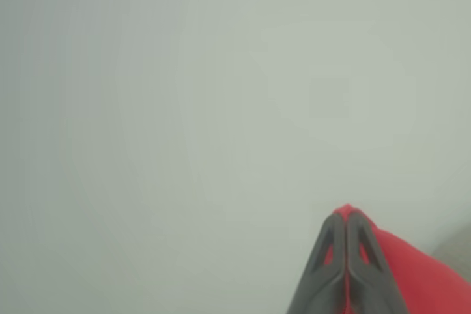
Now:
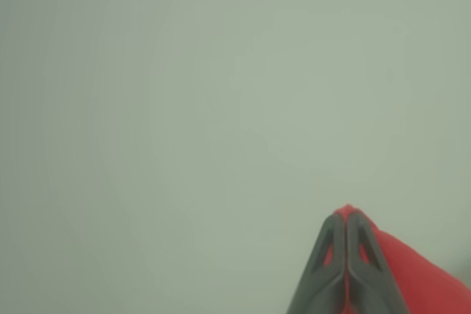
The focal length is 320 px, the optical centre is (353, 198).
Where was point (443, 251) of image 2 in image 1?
[452, 208]
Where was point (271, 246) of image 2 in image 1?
[282, 186]
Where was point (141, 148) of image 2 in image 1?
[154, 73]
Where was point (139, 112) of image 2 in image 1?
[152, 34]
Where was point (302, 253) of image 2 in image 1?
[312, 196]
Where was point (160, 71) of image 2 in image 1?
out of view
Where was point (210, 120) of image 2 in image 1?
[224, 49]
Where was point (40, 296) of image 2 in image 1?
[54, 215]
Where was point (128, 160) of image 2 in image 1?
[140, 84]
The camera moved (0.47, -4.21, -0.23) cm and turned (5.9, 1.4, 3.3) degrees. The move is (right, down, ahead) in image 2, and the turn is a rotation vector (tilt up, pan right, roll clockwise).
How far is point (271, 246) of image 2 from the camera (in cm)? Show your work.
Match in image 1: (282, 186)
Lens distortion: small
With the camera's turn undone = (282, 186) rotated by (-5.9, -1.4, -3.3) degrees = (274, 223)
Shift in y = 223 - 246 = -23 px
Pixels from centre = 223 - 198 = 25 px
Depth = (focal length × move down - pixels from centre × move ahead) / shift = (320 × (-4.21) - 25 × (-0.23)) / (-23) = (-1347.2 - (-5.75)) / (-23) = -1341.45 / (-23) = 58.3 cm
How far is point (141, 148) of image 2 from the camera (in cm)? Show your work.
Match in image 1: (154, 73)
Lens distortion: too large to triangulate
Estimated depth ≈ 45.0 cm
